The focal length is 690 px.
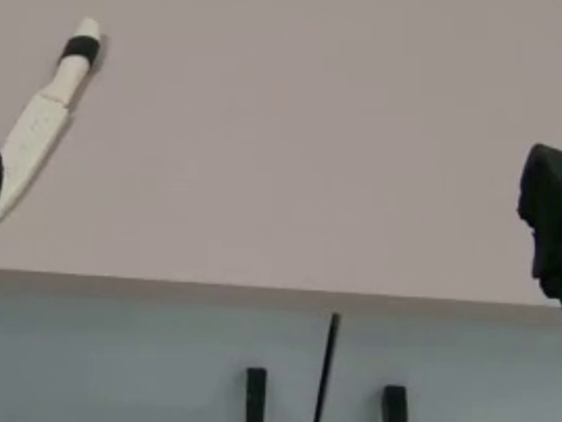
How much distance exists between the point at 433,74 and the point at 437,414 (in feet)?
0.738

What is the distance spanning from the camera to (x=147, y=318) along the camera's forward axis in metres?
0.384

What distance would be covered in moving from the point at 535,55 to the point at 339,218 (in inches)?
8.97

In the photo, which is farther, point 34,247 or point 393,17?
point 393,17

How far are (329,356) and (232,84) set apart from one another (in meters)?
0.190

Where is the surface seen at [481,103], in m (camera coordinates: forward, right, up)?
(0.455, 0.129, 0.071)

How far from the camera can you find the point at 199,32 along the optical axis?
510 mm

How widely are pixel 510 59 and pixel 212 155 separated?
0.771 ft

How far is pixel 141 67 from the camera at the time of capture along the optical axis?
1.552 ft

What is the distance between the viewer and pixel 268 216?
1.221ft

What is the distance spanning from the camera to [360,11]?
542mm

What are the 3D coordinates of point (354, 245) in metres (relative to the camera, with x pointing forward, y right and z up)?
(0.361, 0.037, -0.017)

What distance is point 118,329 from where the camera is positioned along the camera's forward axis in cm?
39.3

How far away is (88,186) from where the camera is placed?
380 millimetres

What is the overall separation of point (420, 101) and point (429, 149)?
50 mm

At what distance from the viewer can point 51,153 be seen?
399mm

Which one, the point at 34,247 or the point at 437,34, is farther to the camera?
the point at 437,34

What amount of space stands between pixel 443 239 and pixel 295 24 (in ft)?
0.779

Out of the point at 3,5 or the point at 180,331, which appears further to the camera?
the point at 3,5

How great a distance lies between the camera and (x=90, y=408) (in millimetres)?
461

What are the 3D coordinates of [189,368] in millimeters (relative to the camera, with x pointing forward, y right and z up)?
(417, -57, -96)
